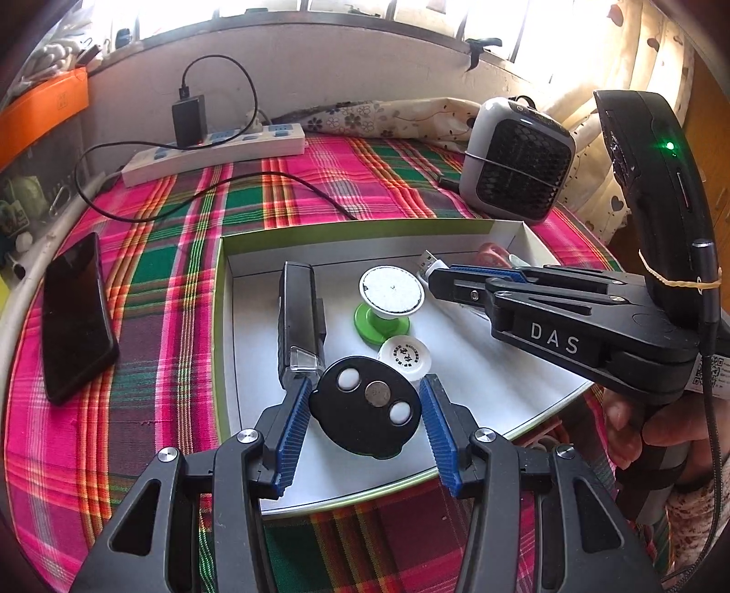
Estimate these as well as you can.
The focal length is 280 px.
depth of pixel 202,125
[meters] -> 0.259 m
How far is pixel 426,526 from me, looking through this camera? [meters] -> 0.102 m
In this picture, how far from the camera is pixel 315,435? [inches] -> 4.8 in
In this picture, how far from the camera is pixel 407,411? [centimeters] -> 11.2 cm
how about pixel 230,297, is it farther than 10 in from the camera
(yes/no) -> no
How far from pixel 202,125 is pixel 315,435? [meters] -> 0.376 m
